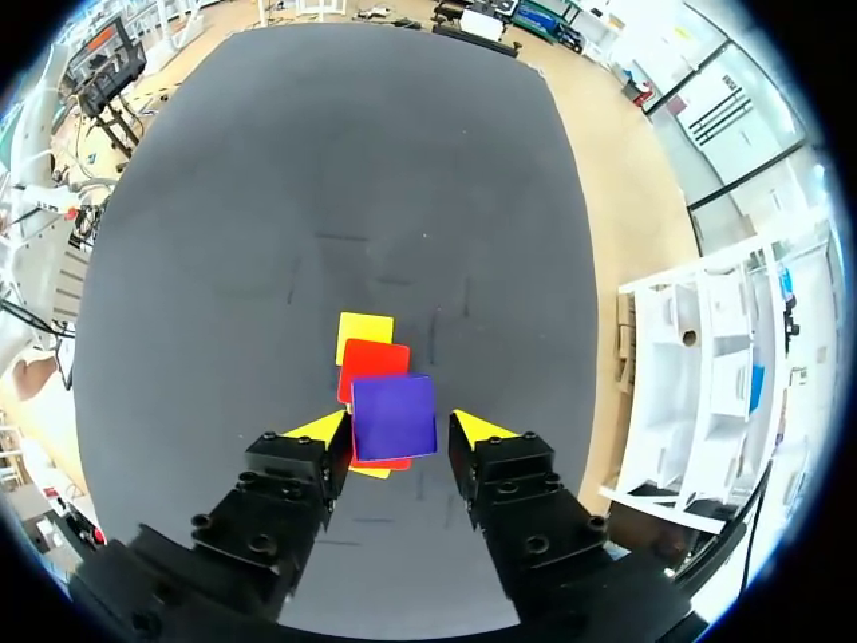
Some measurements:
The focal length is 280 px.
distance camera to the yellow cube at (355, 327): 15.7 centimeters
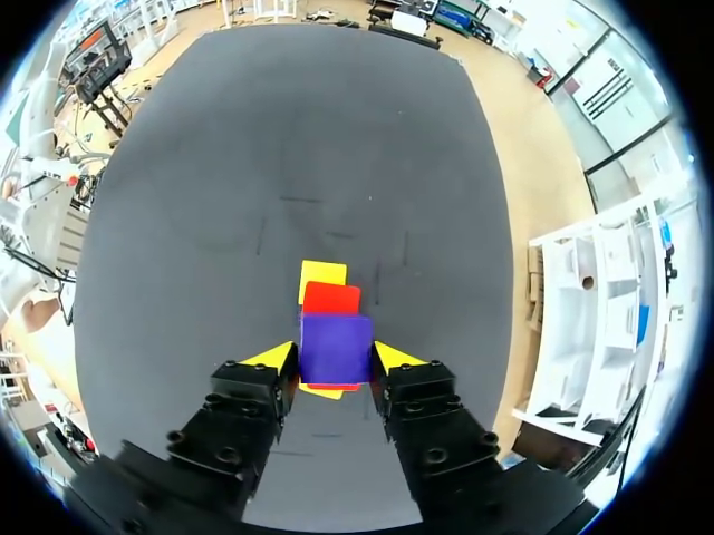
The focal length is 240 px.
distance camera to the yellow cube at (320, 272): 15.7 centimeters
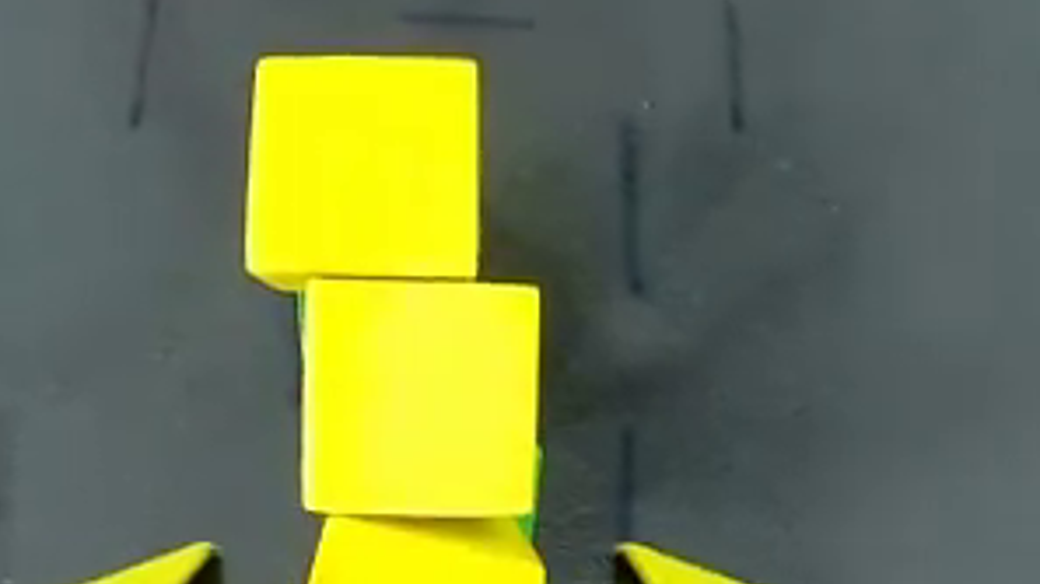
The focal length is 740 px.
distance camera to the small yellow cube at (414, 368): 9.1 centimeters
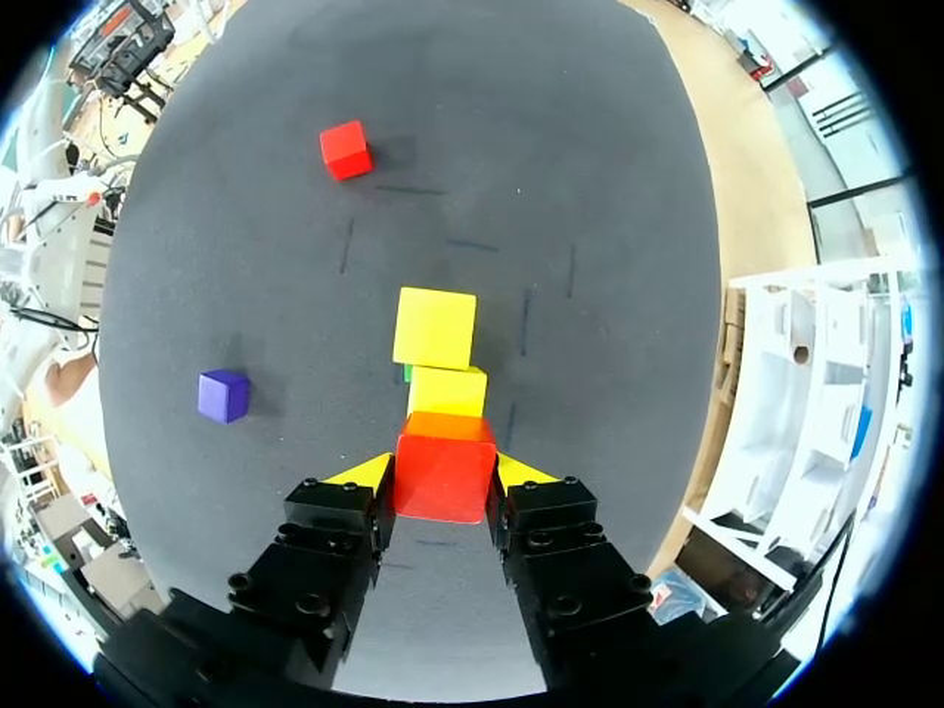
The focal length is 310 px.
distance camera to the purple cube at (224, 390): 17.1 centimeters
